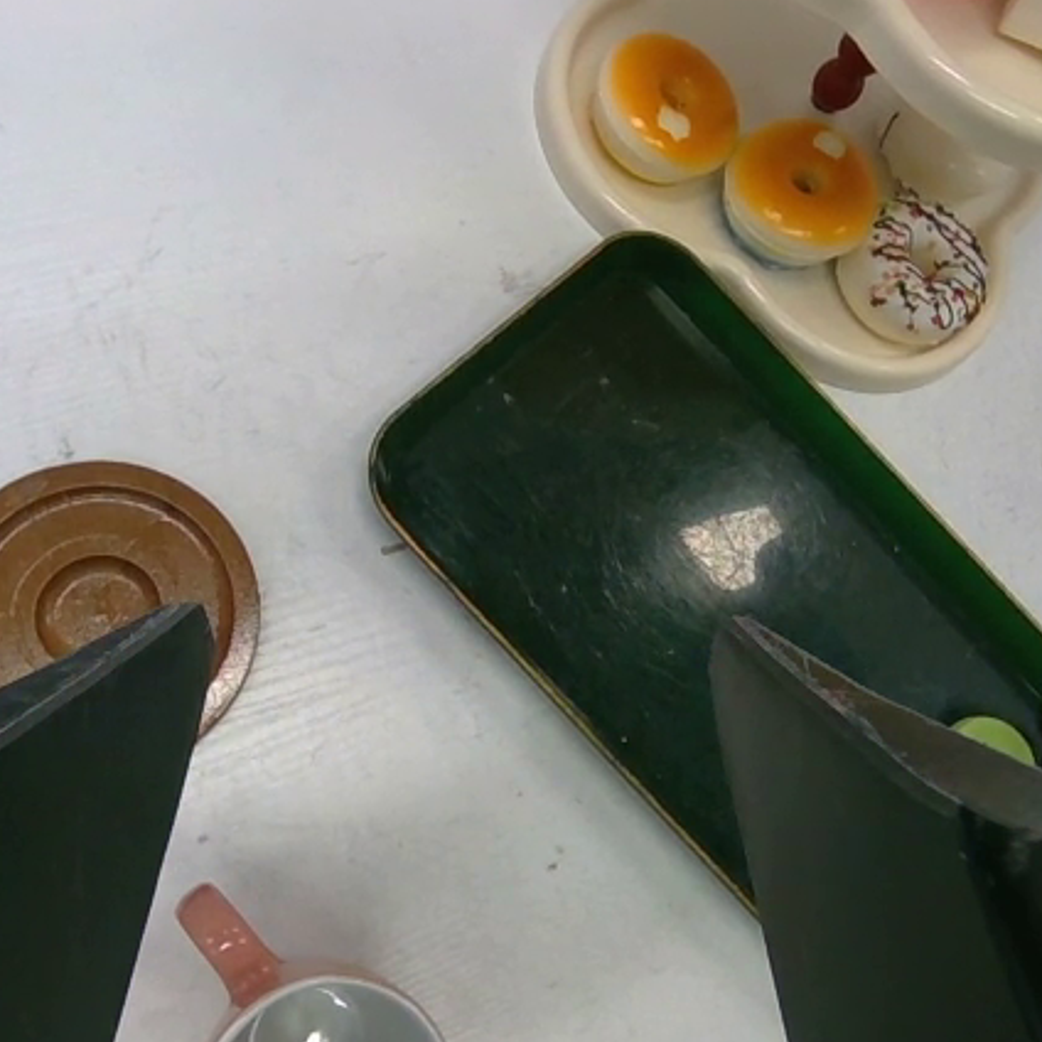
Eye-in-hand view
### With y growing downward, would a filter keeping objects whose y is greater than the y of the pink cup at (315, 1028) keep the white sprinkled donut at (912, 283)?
no

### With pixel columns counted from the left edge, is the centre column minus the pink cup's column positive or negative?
positive

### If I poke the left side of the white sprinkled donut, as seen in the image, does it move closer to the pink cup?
no

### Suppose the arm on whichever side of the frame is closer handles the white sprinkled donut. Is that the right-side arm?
yes

